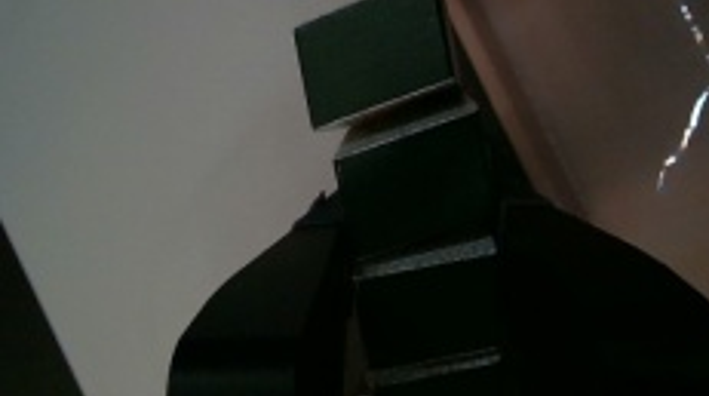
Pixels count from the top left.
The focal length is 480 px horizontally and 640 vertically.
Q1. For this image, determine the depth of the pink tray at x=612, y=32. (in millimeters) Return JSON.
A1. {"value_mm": 198}

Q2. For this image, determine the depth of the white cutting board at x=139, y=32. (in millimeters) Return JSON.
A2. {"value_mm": 271}

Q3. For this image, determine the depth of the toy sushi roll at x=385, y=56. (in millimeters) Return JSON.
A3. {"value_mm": 112}

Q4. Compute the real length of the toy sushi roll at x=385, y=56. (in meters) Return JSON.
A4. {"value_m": 0.035}

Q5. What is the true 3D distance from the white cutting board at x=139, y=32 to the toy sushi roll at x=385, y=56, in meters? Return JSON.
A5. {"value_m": 0.216}

